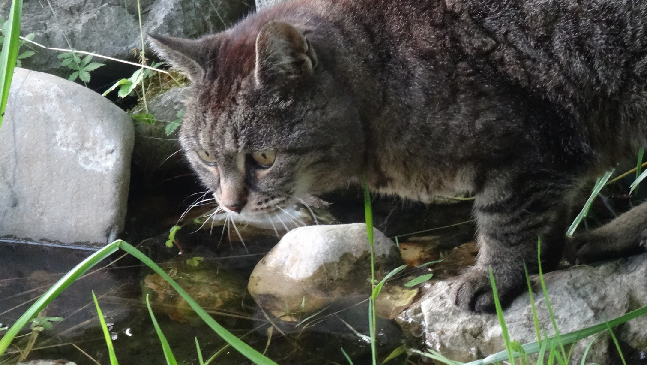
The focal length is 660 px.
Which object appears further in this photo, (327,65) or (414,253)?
(414,253)

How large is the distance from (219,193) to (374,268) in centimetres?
65

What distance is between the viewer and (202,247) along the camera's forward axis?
2.98 meters

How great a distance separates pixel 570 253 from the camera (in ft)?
7.59

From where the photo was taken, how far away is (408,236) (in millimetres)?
2998

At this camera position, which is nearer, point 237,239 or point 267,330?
point 267,330

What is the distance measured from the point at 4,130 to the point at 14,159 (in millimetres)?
144

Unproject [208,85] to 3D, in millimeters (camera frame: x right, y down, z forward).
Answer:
(-377, -317, 2150)

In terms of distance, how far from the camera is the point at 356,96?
2.08 m

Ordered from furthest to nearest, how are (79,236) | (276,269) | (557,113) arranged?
(79,236), (276,269), (557,113)

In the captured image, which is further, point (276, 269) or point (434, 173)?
point (276, 269)

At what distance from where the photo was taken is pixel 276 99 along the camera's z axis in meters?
2.00

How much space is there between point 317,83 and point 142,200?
5.49 feet

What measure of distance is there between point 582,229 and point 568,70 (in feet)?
4.23

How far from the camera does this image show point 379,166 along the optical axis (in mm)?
2208

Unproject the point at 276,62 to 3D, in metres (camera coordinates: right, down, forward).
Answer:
(-0.14, -0.35, 1.95)

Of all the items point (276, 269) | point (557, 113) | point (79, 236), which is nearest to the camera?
point (557, 113)

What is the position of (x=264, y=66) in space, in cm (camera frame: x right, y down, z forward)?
(-18, -34, 195)

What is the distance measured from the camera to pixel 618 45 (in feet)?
6.23

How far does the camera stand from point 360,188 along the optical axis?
10.3ft

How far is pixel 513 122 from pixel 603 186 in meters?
1.27

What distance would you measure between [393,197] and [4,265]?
5.93 ft

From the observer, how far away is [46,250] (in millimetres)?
2980
